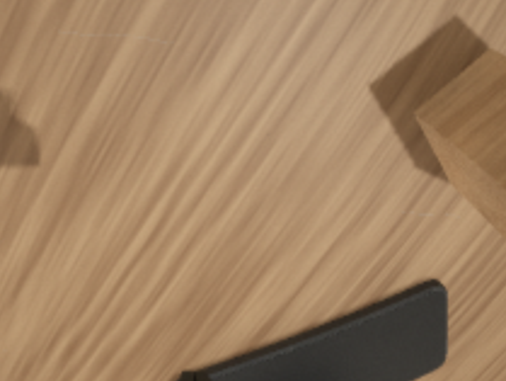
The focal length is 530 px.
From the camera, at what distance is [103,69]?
17.3cm

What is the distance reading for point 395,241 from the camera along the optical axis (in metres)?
0.244

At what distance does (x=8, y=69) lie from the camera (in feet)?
0.536

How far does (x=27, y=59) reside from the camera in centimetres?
16.4

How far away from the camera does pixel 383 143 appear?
0.216 meters

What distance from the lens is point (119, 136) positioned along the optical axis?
7.34 inches

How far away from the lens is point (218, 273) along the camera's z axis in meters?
0.228

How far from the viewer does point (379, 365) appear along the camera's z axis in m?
0.275

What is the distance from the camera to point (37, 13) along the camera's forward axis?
0.157m

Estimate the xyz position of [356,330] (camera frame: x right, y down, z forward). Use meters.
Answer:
(0.053, 0.068, 0.256)
